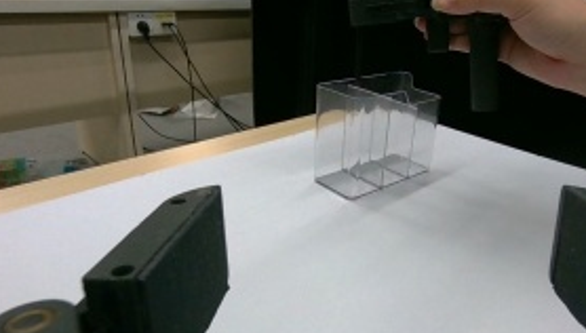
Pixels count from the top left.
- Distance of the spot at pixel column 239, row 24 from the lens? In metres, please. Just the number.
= 1.80
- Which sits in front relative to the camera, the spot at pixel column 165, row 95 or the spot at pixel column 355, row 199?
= spot at pixel column 355, row 199
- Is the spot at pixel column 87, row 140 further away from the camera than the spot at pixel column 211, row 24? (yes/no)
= yes
